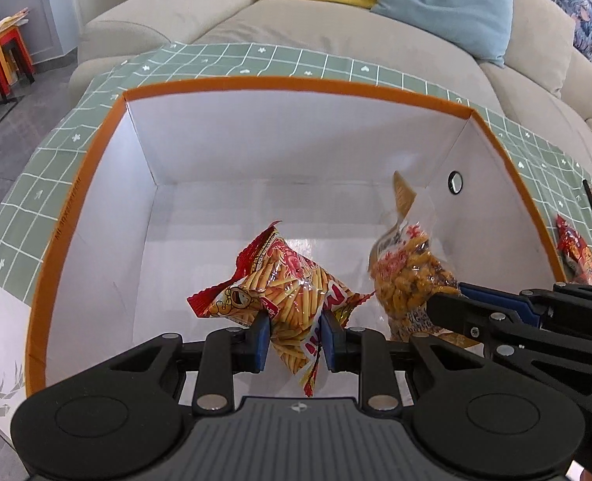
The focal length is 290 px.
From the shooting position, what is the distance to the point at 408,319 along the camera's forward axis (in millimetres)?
168

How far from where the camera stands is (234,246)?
242 mm

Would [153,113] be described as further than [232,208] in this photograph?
No

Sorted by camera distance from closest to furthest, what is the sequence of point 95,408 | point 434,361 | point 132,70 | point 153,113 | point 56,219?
point 95,408
point 434,361
point 153,113
point 56,219
point 132,70

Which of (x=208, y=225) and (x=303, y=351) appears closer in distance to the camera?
(x=303, y=351)

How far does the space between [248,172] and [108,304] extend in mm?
168

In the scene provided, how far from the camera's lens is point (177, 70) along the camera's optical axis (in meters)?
0.396

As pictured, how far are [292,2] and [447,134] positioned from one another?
0.748m

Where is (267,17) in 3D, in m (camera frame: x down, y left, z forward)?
(-0.532, 0.069, 0.545)

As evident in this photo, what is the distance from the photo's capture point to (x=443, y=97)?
440 mm

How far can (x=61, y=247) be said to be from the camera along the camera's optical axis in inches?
4.43

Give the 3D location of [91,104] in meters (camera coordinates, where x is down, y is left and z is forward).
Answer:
(-0.220, 0.325, 0.342)

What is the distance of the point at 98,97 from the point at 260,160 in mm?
346

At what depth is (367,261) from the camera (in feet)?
0.810

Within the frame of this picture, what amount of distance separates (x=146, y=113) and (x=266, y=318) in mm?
179

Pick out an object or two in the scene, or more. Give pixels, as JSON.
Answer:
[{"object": "red packet", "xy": [578, 253]}]

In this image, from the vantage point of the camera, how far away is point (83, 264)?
5.27 inches

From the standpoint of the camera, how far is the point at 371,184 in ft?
0.942
